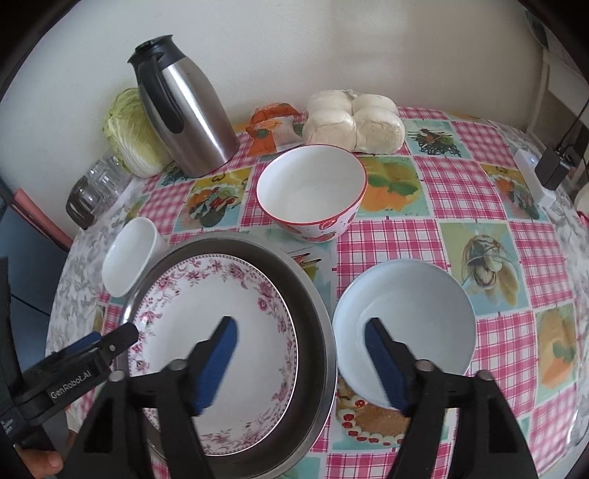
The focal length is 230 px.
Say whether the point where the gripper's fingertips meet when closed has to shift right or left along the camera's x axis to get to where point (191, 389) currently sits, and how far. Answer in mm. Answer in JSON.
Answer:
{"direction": "left", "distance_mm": 39}

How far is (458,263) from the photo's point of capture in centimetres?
20.5

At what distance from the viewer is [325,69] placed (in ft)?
1.118

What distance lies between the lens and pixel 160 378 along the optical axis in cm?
6.5

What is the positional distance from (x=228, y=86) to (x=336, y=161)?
36.4 cm

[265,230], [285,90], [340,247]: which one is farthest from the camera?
[285,90]

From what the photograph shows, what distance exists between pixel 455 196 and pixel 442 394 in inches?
10.93

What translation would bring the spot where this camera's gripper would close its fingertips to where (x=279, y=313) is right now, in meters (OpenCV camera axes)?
(-0.016, 0.005, 0.044)

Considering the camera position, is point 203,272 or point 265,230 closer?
point 203,272

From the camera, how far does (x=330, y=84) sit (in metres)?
0.370

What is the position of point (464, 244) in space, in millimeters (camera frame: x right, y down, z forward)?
(194, -18, 213)

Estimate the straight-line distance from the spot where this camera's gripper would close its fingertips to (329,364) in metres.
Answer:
0.038

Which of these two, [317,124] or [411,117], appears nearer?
[317,124]

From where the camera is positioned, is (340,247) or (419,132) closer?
(340,247)

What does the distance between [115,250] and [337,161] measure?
328 millimetres

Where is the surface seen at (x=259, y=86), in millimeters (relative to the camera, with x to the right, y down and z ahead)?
(-85, -375, 379)

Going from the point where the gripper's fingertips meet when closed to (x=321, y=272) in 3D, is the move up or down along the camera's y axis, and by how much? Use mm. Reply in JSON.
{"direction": "up", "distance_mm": 23}

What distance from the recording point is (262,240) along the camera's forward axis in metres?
0.194

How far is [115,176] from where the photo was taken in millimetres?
394

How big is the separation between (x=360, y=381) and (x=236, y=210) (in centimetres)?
25.9

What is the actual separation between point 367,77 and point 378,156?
23.3cm

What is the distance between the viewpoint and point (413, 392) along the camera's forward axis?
0.061 metres

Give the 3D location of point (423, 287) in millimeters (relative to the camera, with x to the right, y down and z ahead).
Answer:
(103, 23, 166)

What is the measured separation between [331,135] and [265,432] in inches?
13.09

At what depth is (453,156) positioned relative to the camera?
27.7 cm

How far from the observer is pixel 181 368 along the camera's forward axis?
0.233 feet

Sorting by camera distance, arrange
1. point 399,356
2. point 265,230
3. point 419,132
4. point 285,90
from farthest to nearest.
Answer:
point 285,90, point 419,132, point 265,230, point 399,356
